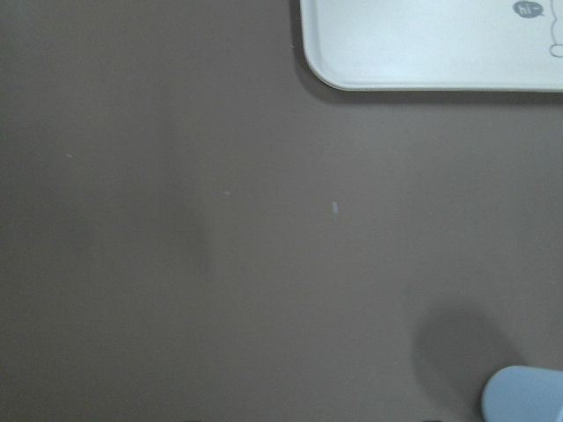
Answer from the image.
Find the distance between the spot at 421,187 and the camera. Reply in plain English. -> The camera sees the spot at 421,187 at a depth of 32 centimeters.
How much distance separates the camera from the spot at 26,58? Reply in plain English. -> Relative to the camera, the spot at 26,58 sits at a depth of 30 centimeters.
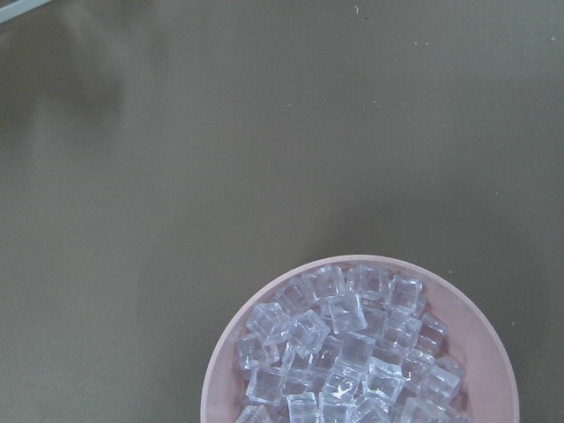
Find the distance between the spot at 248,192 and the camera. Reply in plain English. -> The camera sees the spot at 248,192 at a depth of 36 centimeters.
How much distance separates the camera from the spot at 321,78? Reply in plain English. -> Relative to the camera, the spot at 321,78 sits at a depth of 36 centimeters.
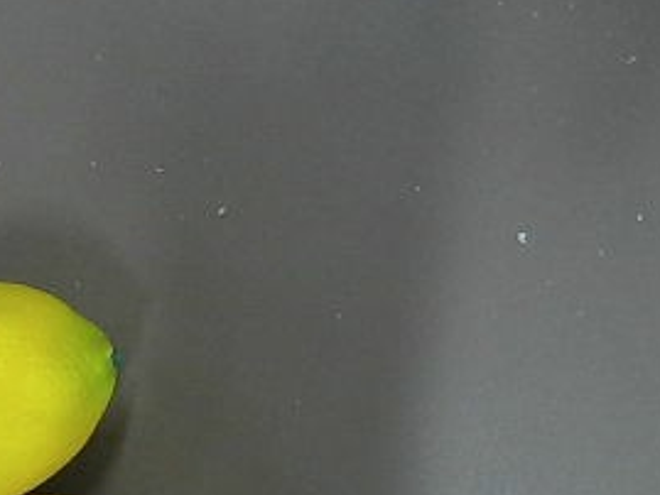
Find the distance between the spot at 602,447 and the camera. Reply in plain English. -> The camera sees the spot at 602,447 at a depth of 36 centimeters.
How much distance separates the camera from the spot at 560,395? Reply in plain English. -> Relative to the camera, the spot at 560,395 sits at a depth of 36 centimeters.
